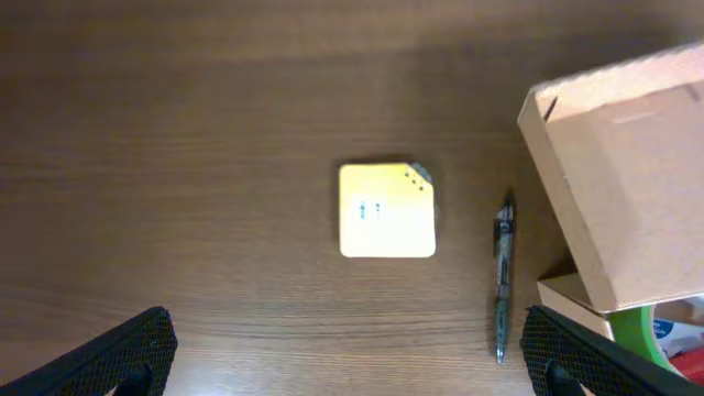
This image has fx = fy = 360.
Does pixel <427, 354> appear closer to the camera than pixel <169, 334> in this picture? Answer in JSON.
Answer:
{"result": false}
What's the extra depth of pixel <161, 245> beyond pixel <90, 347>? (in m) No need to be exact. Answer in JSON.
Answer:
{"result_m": 0.28}
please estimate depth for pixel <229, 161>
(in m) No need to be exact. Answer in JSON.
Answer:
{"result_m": 0.34}
